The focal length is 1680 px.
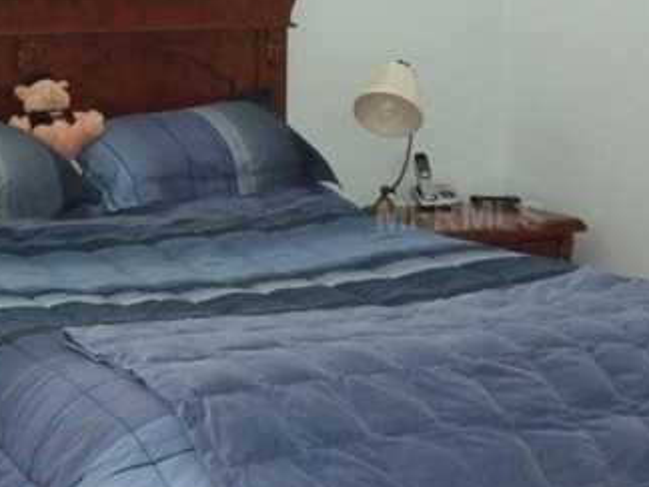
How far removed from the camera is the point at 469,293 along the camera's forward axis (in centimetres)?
321

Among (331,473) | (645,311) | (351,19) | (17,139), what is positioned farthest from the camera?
(351,19)

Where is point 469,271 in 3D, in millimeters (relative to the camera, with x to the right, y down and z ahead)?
(289, 56, 3388)

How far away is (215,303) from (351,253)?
52 cm

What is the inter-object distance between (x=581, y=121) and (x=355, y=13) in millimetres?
696

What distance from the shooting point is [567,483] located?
2.51 m

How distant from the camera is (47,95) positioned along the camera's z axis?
4.04 m

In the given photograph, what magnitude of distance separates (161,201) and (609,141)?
4.47ft

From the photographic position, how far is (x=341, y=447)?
2.41 meters

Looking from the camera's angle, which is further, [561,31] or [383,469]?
[561,31]

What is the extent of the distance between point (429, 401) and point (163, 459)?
1.43 ft

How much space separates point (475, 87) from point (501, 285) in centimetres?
175

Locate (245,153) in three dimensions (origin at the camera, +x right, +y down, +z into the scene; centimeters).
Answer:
(-19, -22, 408)

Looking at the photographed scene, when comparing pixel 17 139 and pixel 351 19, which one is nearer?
pixel 17 139

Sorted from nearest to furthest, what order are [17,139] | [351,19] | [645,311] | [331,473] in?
[331,473], [645,311], [17,139], [351,19]

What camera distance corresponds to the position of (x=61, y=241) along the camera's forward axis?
3.50 m

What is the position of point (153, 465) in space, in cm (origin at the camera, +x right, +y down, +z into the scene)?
(-24, 31, 232)

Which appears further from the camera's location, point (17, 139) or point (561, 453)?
point (17, 139)

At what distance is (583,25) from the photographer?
184 inches

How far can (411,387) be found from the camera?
255 centimetres

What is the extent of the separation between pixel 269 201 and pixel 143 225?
0.41 m

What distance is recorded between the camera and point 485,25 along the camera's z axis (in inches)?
194

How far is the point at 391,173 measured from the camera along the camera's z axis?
190 inches
